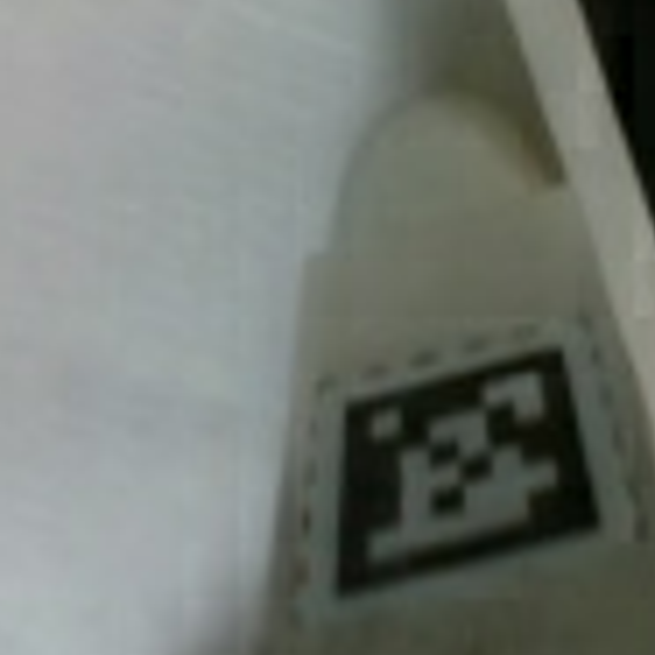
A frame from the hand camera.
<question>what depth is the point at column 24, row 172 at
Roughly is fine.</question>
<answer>0.15 metres</answer>
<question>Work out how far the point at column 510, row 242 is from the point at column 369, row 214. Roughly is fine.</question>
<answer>0.02 metres</answer>
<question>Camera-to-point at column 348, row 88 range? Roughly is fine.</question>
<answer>0.14 metres</answer>
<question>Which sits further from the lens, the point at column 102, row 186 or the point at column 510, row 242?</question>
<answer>the point at column 102, row 186</answer>
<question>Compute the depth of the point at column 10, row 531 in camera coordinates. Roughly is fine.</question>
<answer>0.16 metres</answer>
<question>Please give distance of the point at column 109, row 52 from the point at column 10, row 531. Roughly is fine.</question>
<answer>0.04 metres</answer>
